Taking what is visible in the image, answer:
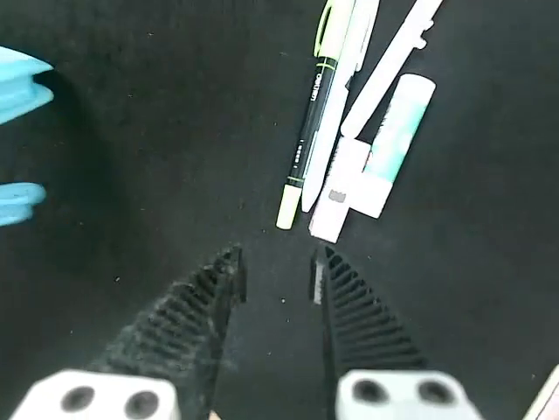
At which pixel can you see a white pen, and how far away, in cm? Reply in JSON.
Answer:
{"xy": [393, 61], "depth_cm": 22.6}

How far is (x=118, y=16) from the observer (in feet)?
0.718

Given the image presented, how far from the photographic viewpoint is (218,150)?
0.767ft

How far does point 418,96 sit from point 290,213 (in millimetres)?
100

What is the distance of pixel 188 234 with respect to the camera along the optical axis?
0.241 metres

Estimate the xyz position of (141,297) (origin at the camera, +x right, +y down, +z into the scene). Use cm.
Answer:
(-8.3, 5.6, 24.5)

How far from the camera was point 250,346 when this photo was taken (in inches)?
10.03

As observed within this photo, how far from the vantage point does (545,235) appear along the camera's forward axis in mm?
257

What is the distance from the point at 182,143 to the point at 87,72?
0.064 m

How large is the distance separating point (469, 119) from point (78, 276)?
0.255 meters

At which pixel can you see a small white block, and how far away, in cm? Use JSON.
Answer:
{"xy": [336, 188], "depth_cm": 22.7}

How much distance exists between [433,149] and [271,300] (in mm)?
137

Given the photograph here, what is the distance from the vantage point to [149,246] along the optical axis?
0.788 feet

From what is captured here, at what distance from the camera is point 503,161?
24.6 centimetres

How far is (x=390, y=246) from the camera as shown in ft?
0.821

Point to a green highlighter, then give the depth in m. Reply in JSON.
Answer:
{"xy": [306, 131], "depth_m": 0.228}

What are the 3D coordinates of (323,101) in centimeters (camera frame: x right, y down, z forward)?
(2.8, -5.9, 22.4)
